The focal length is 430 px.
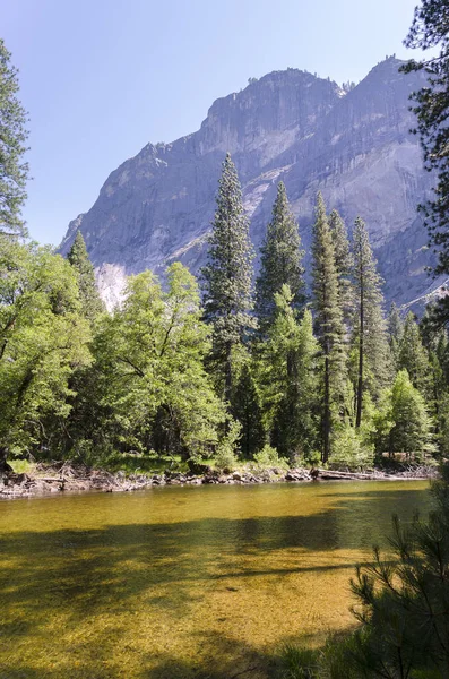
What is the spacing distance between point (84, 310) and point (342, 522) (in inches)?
1209

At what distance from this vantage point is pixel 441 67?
1098cm

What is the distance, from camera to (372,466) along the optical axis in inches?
1229

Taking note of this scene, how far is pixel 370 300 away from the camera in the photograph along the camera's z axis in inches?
1542

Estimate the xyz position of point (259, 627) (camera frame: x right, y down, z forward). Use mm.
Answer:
(386, 3171, 4715)

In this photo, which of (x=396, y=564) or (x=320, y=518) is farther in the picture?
(x=320, y=518)

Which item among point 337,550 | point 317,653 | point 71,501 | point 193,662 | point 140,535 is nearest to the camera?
point 317,653

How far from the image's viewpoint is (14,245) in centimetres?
2144

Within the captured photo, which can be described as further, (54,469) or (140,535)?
(54,469)

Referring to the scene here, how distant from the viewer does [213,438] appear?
24891mm

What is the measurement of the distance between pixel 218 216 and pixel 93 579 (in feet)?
110

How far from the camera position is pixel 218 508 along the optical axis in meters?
13.4

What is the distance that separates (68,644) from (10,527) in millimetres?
6978

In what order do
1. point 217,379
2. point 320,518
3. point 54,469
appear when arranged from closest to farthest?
point 320,518, point 54,469, point 217,379

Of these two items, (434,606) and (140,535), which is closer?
(434,606)

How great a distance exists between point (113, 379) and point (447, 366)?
20048 mm

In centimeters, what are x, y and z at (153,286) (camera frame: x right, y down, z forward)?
(-448, -330, 2689)

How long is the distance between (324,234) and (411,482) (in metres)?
21.0

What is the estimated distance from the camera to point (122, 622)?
16.1 feet

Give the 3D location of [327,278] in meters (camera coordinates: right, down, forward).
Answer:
(8.18, -4.81, 34.03)

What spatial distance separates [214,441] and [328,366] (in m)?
11.9

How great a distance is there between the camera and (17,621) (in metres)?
4.99

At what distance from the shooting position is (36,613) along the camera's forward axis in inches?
204
